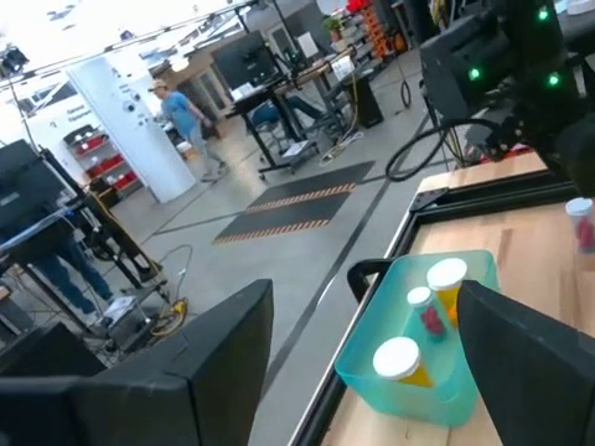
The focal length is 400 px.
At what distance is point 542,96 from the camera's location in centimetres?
35.4

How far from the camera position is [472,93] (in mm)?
344

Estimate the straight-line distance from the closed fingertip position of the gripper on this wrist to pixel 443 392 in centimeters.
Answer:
26.4

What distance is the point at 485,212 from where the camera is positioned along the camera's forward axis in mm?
599

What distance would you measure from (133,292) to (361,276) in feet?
9.991

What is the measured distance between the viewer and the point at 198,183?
6004mm

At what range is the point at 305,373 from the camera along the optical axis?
68.79 inches

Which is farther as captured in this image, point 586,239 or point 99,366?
point 99,366

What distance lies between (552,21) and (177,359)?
40.9 centimetres

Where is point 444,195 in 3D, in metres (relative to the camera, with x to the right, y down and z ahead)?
(0.253, -0.048, 0.672)

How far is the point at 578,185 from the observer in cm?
39.0

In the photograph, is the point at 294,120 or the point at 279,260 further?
the point at 294,120

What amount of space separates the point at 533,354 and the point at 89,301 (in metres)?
3.450

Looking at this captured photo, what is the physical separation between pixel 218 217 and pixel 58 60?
8.600 ft

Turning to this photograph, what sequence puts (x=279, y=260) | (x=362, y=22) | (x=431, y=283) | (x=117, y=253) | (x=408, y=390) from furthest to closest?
(x=362, y=22) → (x=117, y=253) → (x=279, y=260) → (x=431, y=283) → (x=408, y=390)

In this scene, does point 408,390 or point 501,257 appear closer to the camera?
point 408,390

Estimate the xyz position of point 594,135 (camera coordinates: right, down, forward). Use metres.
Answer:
(0.245, -0.072, 0.310)

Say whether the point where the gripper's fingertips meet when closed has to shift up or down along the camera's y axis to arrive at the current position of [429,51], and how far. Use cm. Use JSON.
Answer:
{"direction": "up", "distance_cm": 17.1}

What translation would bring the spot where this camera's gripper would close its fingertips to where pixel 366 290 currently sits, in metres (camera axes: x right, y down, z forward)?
(0.085, 0.081, 0.487)

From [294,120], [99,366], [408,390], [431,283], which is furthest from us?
[294,120]

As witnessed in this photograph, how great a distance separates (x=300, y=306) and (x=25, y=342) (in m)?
1.416

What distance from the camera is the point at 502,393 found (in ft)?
0.257

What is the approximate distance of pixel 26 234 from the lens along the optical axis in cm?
266.7

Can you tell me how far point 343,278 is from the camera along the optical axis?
2243 mm

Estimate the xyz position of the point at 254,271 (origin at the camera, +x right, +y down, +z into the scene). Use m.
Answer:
(-0.295, 0.347, 2.872)

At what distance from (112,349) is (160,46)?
4.160 meters

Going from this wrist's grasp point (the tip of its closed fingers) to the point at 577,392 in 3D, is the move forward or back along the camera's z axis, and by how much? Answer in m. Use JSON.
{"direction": "back", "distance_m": 0.051}
